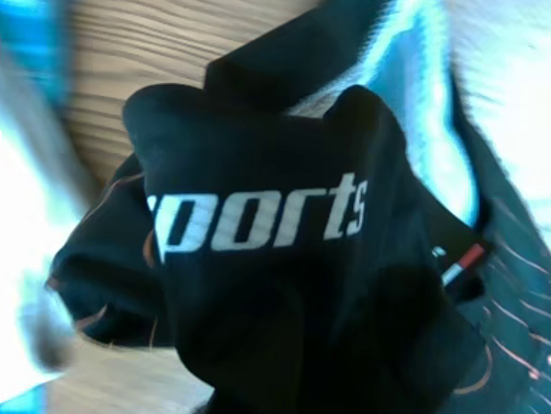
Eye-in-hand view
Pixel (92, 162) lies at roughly 26 cm from the camera.
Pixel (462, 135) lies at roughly 21 cm from the camera.
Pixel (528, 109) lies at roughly 21 cm from the camera.
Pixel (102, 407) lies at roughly 28 cm from the camera.
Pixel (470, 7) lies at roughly 21 cm from the camera.
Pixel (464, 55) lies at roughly 21 cm from the camera.
